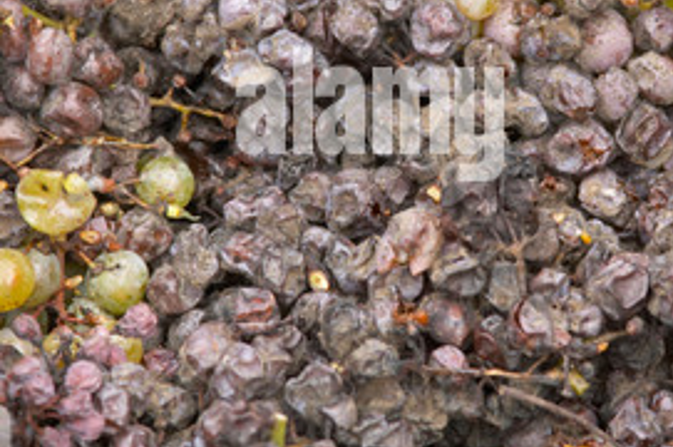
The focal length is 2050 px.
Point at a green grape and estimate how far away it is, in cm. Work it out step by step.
Location: (53, 202)
Opposite edges: (16, 189), (90, 212)
Span in the image = sqrt((90 - 16)**2 + (212 - 189)**2) = 77 px
True span ~ 1.5 cm
Depth = focal length * true span / span in the image = 2050 * 1.5 / 77 = 39.9 cm
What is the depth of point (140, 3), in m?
0.40
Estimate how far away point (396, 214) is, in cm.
38.3
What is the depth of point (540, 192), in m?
0.39
